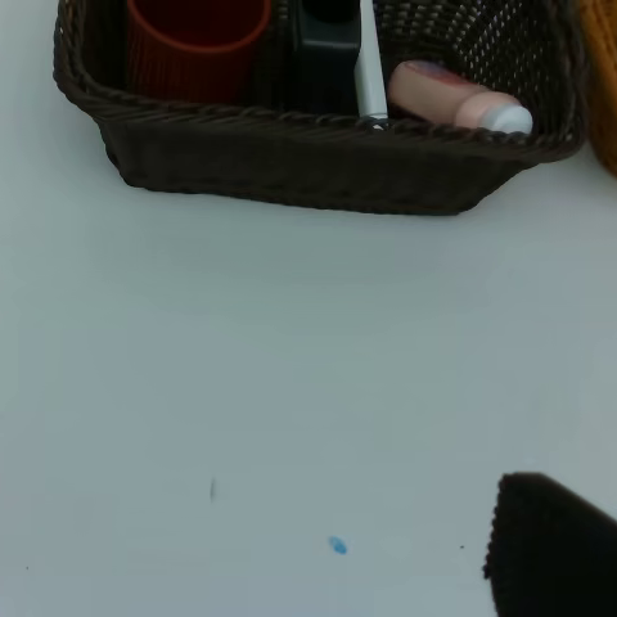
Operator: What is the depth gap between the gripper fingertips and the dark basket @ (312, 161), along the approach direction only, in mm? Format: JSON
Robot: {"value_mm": 334}
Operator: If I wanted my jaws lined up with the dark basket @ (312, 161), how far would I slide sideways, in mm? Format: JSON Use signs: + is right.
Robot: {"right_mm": 53}
